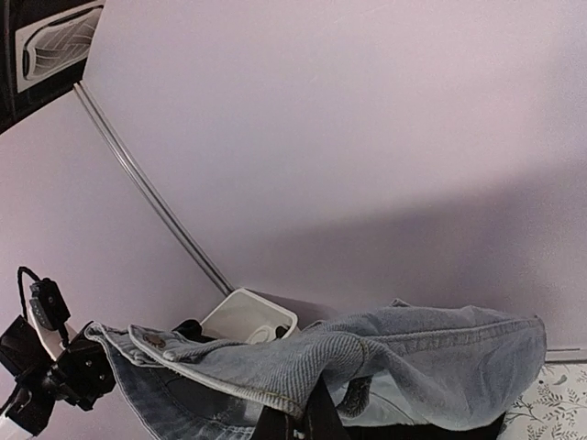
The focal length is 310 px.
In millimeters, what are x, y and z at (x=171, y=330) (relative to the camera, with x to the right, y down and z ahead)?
(-349, 318, 803)

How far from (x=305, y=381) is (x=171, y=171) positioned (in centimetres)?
70.2

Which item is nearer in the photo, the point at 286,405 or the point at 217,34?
the point at 286,405

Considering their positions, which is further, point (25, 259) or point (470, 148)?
point (25, 259)

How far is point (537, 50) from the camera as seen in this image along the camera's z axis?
0.668ft

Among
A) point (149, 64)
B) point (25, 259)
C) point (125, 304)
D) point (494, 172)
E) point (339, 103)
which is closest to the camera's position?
point (494, 172)

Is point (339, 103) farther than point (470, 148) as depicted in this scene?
Yes

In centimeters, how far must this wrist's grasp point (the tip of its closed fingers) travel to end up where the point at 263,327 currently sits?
84.8

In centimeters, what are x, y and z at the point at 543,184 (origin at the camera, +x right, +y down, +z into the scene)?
(28.3, -3.8, 27.7)

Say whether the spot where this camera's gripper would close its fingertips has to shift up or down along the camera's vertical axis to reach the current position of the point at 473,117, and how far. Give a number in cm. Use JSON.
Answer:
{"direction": "up", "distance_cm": 16.0}

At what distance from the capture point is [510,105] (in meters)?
0.254

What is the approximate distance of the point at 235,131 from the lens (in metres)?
0.498

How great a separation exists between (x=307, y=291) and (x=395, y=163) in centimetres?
40.4

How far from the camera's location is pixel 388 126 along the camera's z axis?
0.353 m

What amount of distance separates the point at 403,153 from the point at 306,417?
35.0cm

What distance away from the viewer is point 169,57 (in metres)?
0.464

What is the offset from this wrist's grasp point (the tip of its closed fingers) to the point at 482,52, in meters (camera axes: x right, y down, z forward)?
(0.183, -0.215, 0.145)

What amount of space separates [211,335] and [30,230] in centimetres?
56.8

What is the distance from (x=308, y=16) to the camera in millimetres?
311

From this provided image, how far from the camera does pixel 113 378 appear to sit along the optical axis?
266 millimetres

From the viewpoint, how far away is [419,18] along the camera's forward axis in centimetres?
25.2

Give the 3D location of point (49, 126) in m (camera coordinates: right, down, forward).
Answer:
(-0.644, -0.242, 0.619)

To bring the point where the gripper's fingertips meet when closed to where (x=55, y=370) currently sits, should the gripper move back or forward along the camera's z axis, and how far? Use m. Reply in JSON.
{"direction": "forward", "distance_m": 0.138}

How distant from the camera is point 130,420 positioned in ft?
2.154

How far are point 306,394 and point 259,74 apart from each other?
0.414 m

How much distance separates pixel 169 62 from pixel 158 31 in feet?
0.203

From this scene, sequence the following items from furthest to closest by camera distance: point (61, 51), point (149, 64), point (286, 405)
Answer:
point (61, 51) → point (149, 64) → point (286, 405)
